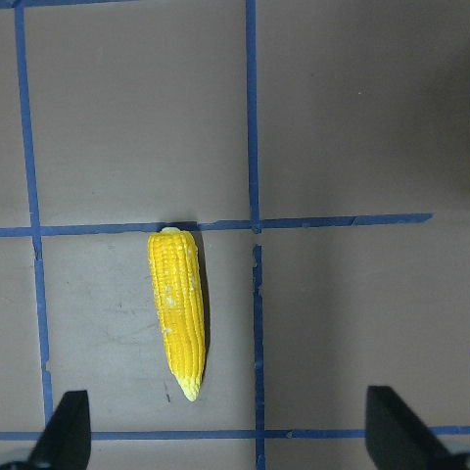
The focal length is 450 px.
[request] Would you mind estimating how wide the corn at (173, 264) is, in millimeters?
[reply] Around 46 mm, I'd say.
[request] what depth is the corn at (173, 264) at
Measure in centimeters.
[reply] 44.9 cm, roughly.
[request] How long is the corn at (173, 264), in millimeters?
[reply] About 184 mm, I think.
